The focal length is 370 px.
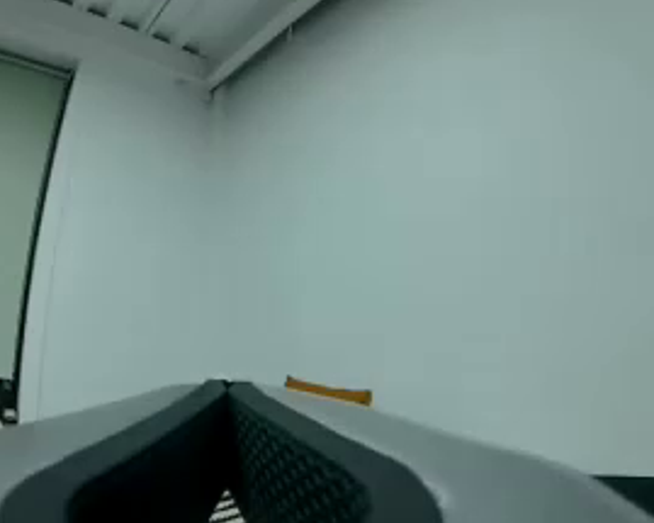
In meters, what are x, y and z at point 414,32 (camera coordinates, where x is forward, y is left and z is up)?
(1.380, -0.405, 0.929)

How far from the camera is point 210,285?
2.152 meters

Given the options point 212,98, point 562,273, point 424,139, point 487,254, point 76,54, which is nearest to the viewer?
point 562,273

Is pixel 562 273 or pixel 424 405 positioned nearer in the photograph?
pixel 562 273

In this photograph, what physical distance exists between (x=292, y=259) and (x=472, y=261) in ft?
2.681

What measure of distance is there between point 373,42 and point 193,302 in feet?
5.684

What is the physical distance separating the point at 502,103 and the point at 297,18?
1.376 meters

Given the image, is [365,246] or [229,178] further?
[229,178]

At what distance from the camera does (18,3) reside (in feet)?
4.125

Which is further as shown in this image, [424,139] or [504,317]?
[424,139]

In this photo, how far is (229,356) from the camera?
194.3 cm

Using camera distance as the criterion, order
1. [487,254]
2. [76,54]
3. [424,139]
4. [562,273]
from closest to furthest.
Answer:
[562,273] → [487,254] → [424,139] → [76,54]

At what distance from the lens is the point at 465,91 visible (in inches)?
48.74

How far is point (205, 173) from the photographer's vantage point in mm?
2255

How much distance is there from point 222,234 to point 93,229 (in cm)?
75.7

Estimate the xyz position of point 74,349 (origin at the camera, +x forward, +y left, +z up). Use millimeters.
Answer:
(1608, 1277, -500)

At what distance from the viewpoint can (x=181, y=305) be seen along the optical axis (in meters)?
2.066

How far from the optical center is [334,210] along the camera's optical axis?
1.590m

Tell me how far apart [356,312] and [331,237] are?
13.34 inches

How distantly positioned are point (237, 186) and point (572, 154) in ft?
5.497

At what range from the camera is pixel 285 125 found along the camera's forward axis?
1864 millimetres

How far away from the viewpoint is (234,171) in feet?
6.972

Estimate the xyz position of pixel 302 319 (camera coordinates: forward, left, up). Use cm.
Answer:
(164.2, 10.3, -26.0)
